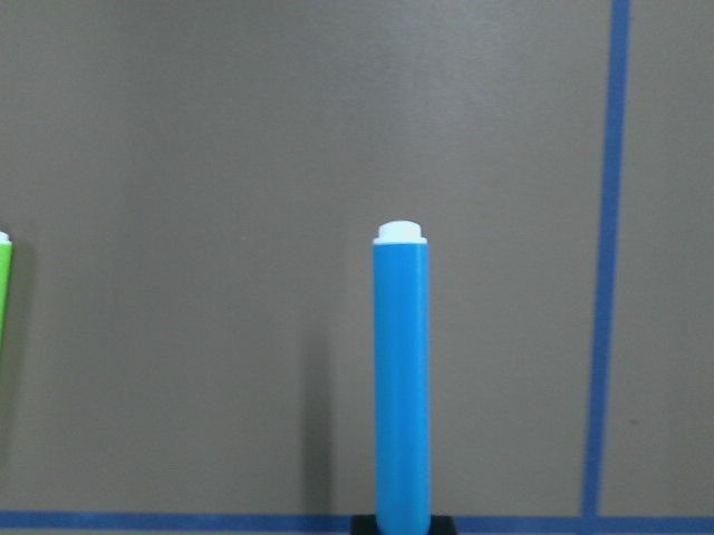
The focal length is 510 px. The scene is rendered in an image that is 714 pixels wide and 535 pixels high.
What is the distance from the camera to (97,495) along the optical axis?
270 millimetres

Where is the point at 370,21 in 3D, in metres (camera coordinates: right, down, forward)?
(0.007, -0.130, 0.275)

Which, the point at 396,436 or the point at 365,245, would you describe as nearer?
the point at 396,436

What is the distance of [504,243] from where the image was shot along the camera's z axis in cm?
27.5

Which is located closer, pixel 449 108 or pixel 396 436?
pixel 396 436

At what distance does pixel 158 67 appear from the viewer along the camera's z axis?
0.269 meters

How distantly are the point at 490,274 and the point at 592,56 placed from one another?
0.131 meters

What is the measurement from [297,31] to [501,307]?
0.598 feet

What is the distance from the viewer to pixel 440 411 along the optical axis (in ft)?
0.898

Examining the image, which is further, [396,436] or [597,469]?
[597,469]

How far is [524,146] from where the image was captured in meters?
0.276

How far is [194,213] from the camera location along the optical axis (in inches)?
10.65

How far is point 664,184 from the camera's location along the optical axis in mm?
279

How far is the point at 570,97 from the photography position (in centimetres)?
27.8

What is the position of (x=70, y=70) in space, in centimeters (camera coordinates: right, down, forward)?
(-14.9, -10.2, 26.7)

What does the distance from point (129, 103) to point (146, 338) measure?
0.124 meters

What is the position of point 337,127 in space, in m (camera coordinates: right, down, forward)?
(-0.011, -0.073, 0.274)

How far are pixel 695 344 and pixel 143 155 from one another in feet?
1.028

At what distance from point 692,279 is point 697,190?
4.9cm

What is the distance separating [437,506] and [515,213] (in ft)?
0.533

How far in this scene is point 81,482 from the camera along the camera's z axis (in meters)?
0.270
